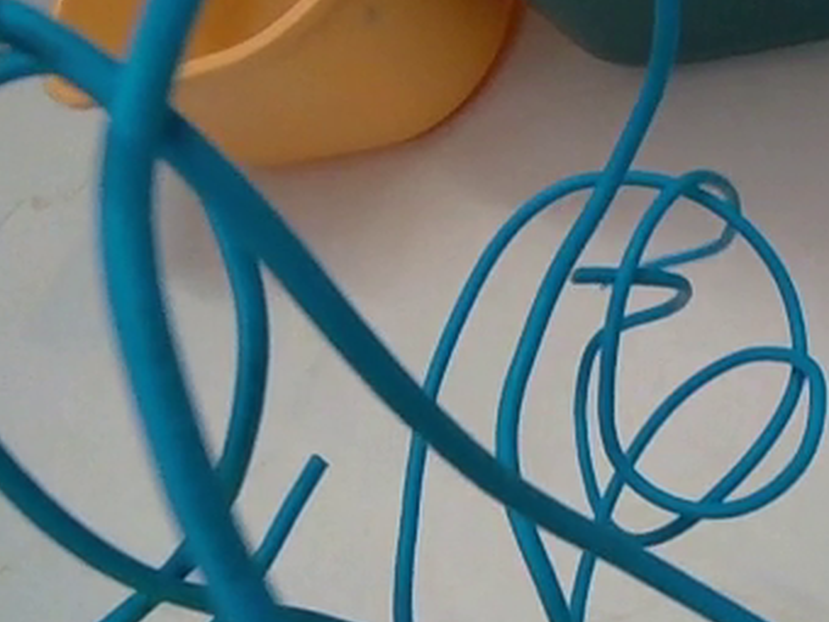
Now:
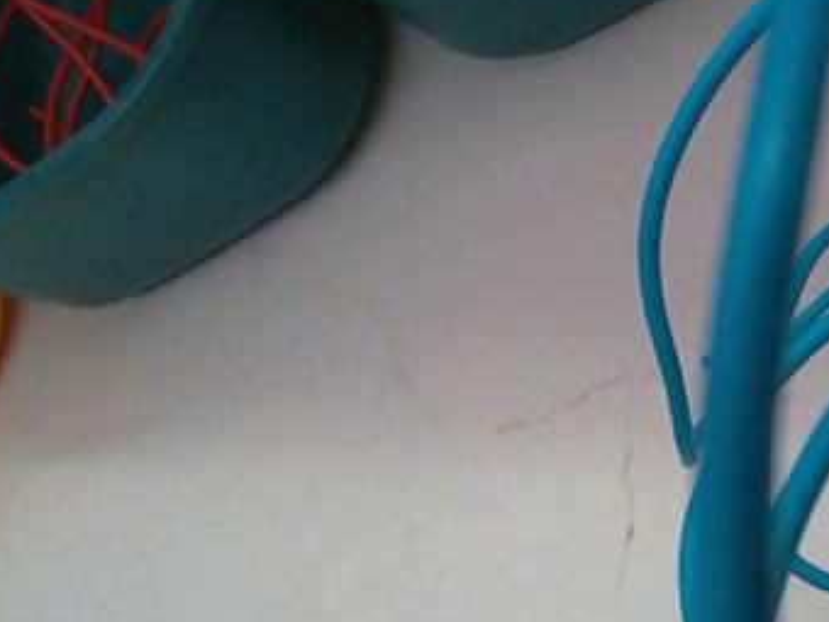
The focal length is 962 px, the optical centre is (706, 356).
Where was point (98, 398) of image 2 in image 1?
[580, 160]
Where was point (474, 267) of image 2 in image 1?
out of view
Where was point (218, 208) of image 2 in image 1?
out of view
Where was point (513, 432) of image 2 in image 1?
out of view
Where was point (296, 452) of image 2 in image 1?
[808, 299]
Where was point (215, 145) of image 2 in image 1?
out of view
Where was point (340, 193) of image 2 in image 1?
out of view
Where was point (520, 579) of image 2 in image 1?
out of view
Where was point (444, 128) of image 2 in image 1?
out of view
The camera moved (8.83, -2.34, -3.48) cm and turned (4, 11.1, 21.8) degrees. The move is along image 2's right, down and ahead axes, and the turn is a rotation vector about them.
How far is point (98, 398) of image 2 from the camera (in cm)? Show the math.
Same point in image 1: (580, 160)
Lens distortion: small
Without the rotation = (580, 160) rotated by (-4, -11.1, -21.8) degrees = (335, 319)
Parallax in x = 335 - 98 = 237 px
Pixels from centre = 335 - 706 = -371 px
Depth = (focal length * move right - pixels from centre * move ahead) / parallax = (962 * 8.83 - (-371) * (-3.48)) / 237 = (8494.46 - 1291.08) / 237 = 7203.38 / 237 = 30.4 cm
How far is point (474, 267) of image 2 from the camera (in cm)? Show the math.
Same point in image 1: out of view, so can't triangulate
Depth by eye ~ 24.7 cm
